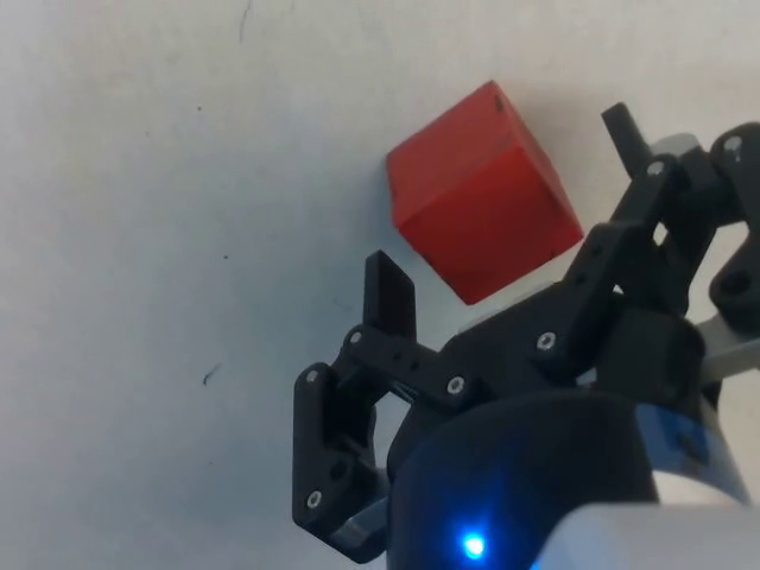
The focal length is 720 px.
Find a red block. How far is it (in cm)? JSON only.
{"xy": [481, 207], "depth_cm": 23.7}
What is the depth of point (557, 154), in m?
0.285
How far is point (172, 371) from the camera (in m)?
0.351
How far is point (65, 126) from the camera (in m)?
0.267
